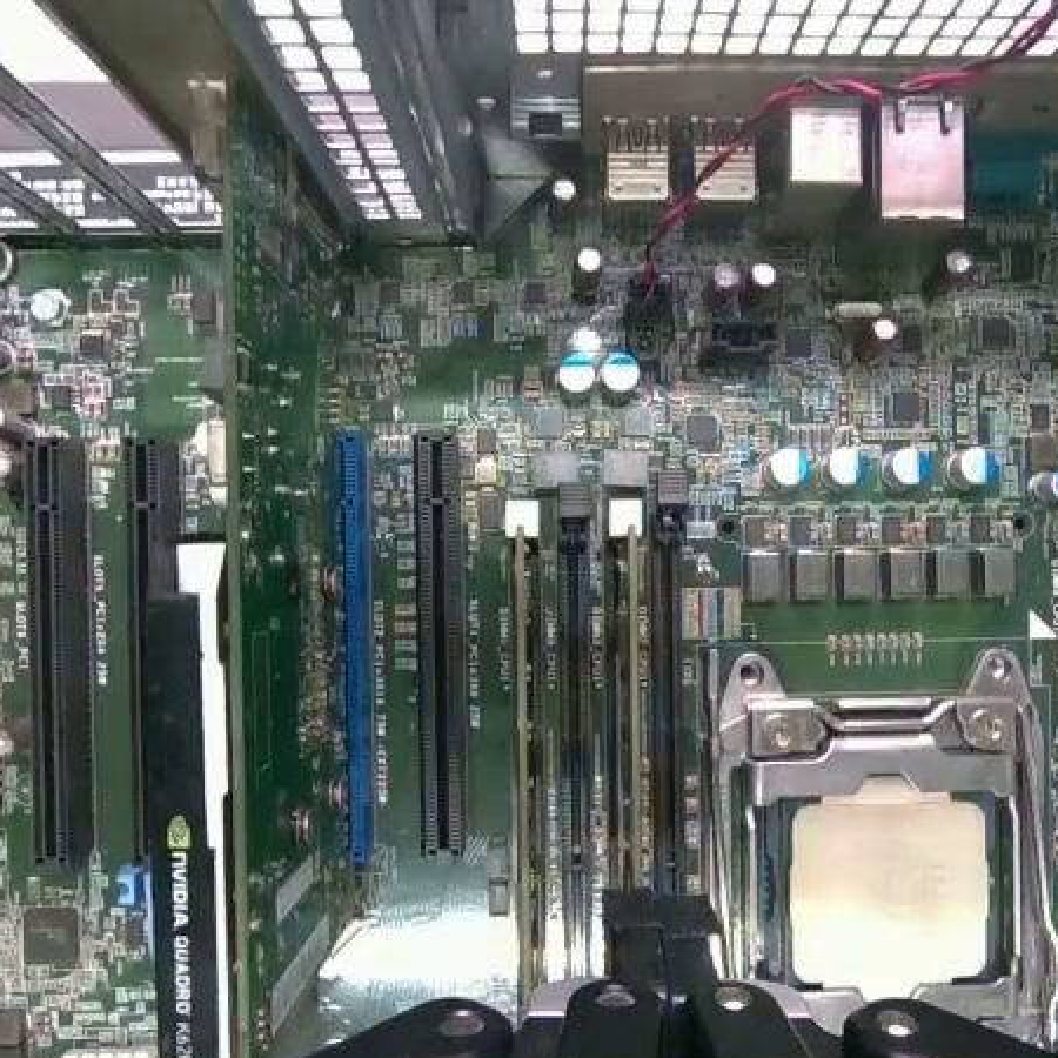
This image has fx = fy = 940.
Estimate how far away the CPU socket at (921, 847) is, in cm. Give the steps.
True span: about 7.4 cm
Endpoints: (715, 849), (1047, 846)
Span in pixels = sqrt((1047 - 715)^2 + (849 - 846)^2) = 332 px
Distance = focal length * true span / span in pixels = 940 * 7.4 / 332 = 21.0 cm
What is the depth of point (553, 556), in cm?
20.3
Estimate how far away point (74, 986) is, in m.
0.201
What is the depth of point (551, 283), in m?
0.205
